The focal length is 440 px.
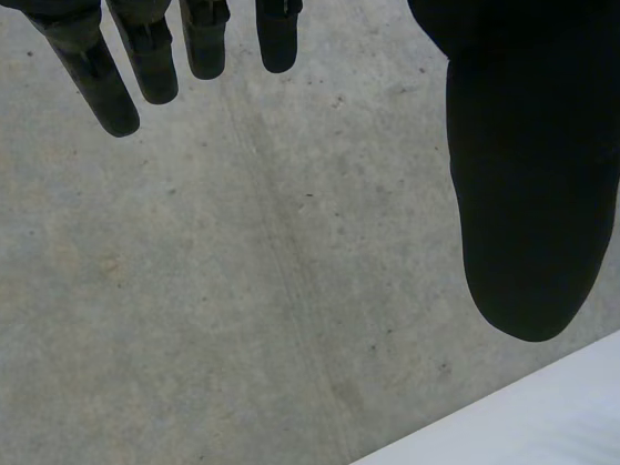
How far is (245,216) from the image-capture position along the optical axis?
68.8 cm

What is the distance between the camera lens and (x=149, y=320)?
0.623 meters

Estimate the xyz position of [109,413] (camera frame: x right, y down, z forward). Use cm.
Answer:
(-28.0, 25.3, 59.0)

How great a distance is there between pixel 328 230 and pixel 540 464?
43.5cm

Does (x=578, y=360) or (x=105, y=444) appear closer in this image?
(x=105, y=444)

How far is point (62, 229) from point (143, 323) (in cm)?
17.8

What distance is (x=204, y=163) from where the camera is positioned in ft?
2.233

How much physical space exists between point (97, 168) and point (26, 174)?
9.5cm

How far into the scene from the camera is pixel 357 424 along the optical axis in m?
0.692

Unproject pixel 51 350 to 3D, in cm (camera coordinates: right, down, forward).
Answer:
(-35.6, 16.2, 58.1)

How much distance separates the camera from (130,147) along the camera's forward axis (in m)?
0.650

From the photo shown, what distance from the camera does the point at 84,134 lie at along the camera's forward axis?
24.92 inches

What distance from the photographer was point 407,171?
30.89 inches

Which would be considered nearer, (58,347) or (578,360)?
(58,347)

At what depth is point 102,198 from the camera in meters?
0.629

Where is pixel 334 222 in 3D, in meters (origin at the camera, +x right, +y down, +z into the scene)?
(0.040, -0.017, 0.730)

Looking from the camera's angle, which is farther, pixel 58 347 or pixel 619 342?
pixel 619 342

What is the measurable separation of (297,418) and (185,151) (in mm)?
450

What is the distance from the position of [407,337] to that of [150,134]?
53.1 centimetres

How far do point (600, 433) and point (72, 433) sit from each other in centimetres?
71.5

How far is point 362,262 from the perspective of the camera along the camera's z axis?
28.92 inches
